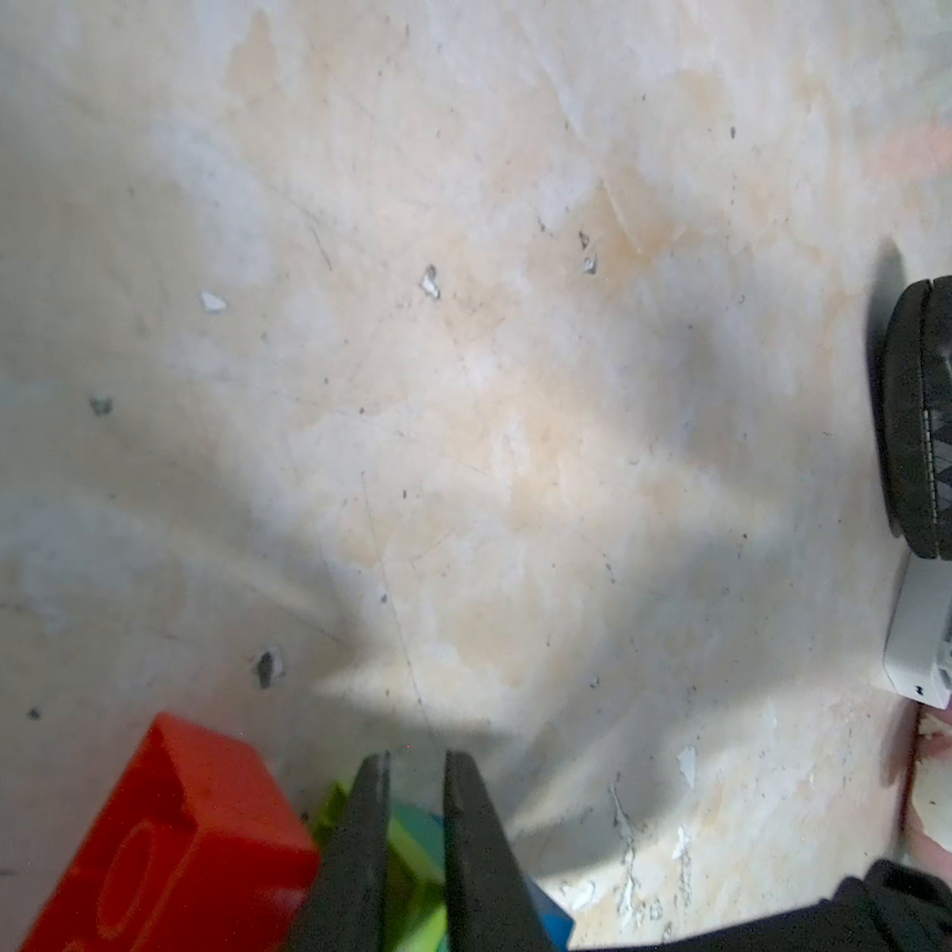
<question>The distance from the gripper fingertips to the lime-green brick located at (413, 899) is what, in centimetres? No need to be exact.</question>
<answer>About 3 cm</answer>
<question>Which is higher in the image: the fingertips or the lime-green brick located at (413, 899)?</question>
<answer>The fingertips</answer>
